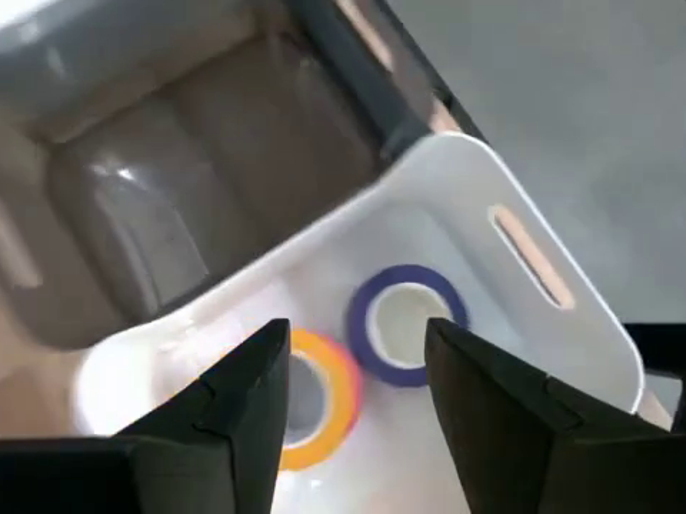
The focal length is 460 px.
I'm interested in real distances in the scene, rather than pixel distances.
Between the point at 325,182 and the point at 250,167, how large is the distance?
0.044 metres

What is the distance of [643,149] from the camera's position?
3.921 ft

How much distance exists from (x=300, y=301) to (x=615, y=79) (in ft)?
4.280

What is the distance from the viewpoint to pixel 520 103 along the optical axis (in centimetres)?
118.6

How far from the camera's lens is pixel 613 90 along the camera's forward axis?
47.89 inches

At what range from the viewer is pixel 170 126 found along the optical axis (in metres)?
0.266

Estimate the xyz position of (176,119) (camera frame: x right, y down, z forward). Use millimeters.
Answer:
(-98, -81, 267)

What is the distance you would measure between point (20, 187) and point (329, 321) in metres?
0.185

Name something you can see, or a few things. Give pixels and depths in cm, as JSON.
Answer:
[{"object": "yellow tape roll", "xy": [320, 391], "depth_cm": 20.2}, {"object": "blue tape roll", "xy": [403, 321], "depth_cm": 23.6}]

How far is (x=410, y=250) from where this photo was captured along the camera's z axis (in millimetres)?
263

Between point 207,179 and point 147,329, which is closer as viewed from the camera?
point 147,329

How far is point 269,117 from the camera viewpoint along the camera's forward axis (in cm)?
27.2

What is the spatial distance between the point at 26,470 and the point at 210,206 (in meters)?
0.238

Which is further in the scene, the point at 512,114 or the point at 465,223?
the point at 512,114

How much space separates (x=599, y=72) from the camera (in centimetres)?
122.2

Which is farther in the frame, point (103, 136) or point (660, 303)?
point (660, 303)

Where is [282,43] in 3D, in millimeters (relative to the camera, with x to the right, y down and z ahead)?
(-37, -130, 279)

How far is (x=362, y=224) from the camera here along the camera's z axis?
0.857 ft
